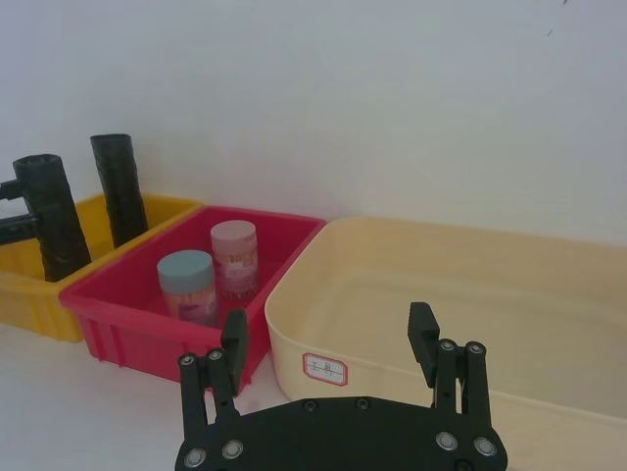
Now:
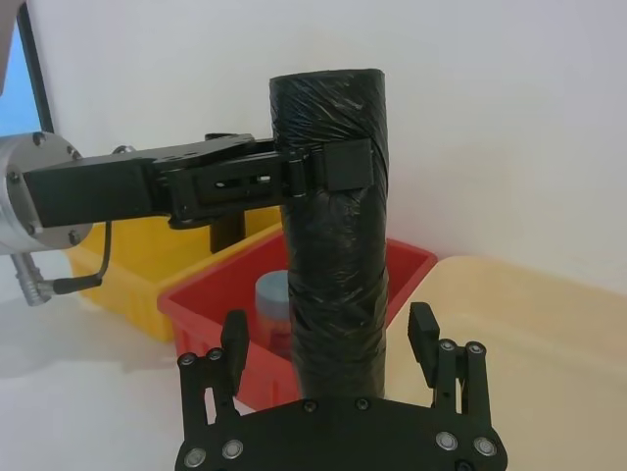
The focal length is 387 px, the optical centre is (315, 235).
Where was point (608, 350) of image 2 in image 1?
[469, 276]
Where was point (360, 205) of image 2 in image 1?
moved
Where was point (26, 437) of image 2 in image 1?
out of view
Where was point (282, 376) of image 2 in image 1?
[188, 336]
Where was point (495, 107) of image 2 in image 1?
[353, 84]
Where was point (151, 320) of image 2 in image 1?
[56, 320]
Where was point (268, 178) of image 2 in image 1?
moved
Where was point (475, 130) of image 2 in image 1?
[341, 106]
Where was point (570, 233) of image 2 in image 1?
[428, 184]
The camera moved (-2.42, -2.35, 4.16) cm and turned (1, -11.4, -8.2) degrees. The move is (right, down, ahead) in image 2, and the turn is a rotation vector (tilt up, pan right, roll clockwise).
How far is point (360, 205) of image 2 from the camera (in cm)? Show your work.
Match in image 1: it moved, so can't triangulate
Estimated depth ~ 15.3 cm
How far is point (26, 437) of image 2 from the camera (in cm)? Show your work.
Match in image 1: out of view, so can't triangulate
Estimated depth ~ 28.7 cm
